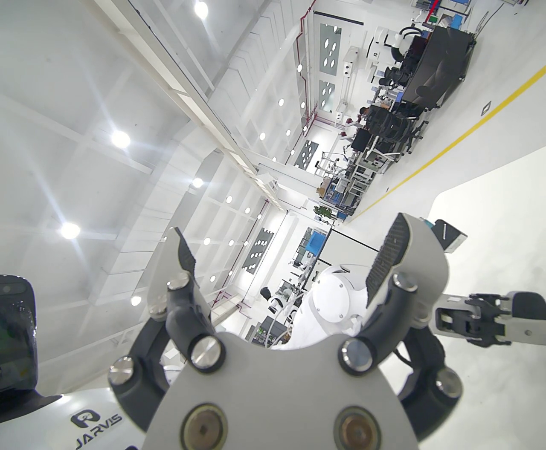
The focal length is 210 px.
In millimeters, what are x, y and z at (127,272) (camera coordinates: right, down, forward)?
(-2786, 1148, 3497)

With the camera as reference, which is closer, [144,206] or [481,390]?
[481,390]

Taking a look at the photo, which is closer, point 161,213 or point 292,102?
point 161,213

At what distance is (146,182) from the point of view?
347.8 cm

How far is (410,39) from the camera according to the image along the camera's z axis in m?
3.110

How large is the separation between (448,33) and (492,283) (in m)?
4.147

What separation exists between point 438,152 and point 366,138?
1.879 metres

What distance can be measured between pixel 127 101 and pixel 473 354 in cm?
401.3

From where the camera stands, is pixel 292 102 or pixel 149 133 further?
pixel 292 102

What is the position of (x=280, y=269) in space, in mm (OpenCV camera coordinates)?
(38, 2012, 6835)

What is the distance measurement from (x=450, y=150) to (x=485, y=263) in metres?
2.657

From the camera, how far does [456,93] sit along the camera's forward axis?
2908 mm

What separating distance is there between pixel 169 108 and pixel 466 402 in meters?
4.321

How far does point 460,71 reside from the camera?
2.747 m

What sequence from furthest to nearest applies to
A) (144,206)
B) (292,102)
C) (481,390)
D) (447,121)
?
(292,102) → (144,206) → (447,121) → (481,390)

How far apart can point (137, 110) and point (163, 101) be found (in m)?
0.469

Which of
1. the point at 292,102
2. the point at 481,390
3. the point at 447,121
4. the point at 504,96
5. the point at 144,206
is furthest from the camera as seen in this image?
the point at 292,102

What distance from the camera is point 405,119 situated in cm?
375.3

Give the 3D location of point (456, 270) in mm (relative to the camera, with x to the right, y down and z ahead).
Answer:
(386, 136, 436)

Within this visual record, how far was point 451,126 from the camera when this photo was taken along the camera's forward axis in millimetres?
2599

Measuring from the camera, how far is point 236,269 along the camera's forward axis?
22.936 feet

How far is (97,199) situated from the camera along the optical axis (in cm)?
291.2

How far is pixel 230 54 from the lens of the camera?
4.115m
